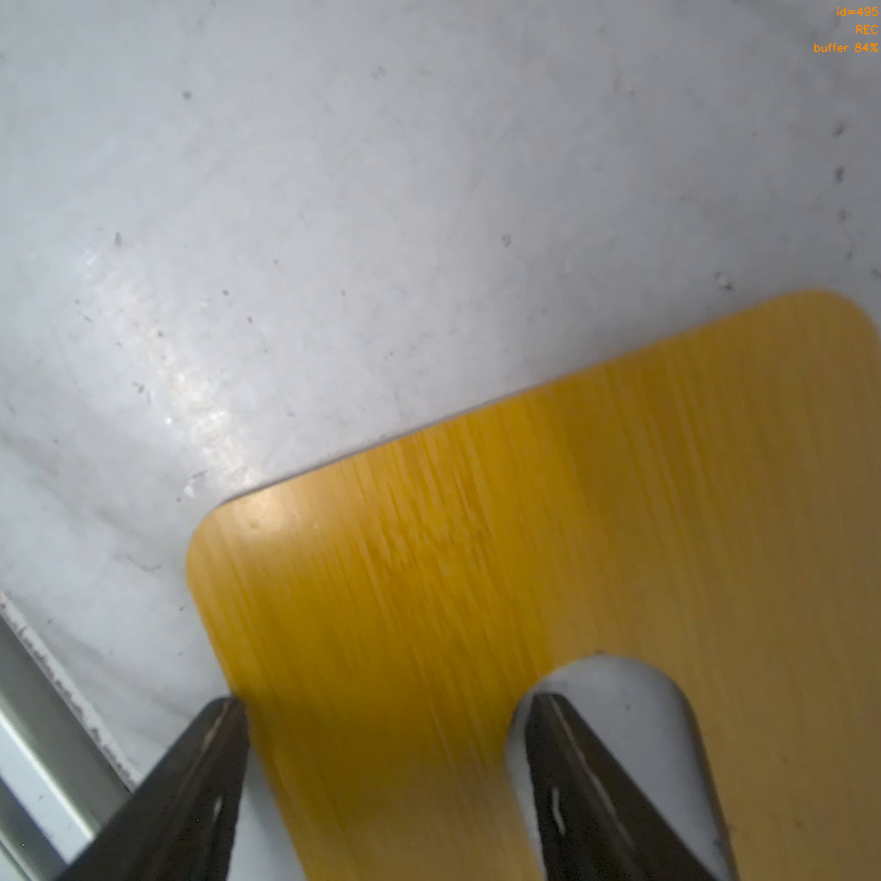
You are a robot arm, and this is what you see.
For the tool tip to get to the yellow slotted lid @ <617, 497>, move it 4 centimetres right, 4 centimetres up and 1 centimetre forward.
